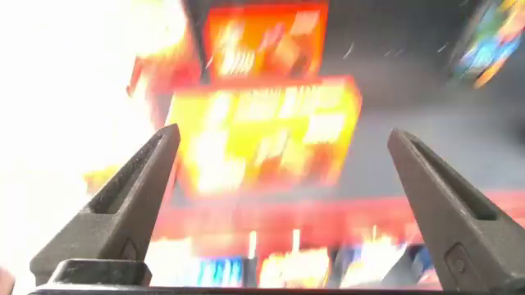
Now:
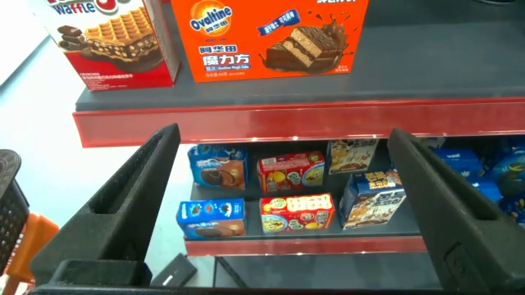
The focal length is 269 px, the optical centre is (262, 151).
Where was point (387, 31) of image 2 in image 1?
[374, 121]
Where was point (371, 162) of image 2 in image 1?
hidden
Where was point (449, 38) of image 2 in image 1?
[431, 129]
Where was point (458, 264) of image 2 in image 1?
on the gripper
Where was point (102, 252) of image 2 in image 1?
on the gripper
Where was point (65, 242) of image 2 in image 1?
on the gripper
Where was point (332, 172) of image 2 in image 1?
hidden
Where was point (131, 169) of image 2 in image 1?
on the gripper
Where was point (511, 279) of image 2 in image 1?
on the gripper
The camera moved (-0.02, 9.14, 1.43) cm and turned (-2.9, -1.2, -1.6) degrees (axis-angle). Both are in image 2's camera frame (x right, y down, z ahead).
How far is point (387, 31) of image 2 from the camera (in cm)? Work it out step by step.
In image 1: (374, 121)
Lens distortion: small
With the camera's turn undone = (374, 121) rotated by (2.9, 1.2, 1.6) degrees = (382, 110)
Parallax in y = 110 - 31 = 79 px
Pixels from centre = 110 - 151 = -41 px
Depth = (focal length * move down - pixels from centre * move ahead) / parallax = (269 * 9.14 - (-41) * 1.43) / 79 = (2458.66 - (-58.63)) / 79 = 2517.29 / 79 = 31.9 cm
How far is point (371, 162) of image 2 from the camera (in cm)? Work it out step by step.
In image 1: hidden, so can't triangulate
Estimated depth ~ 61.1 cm
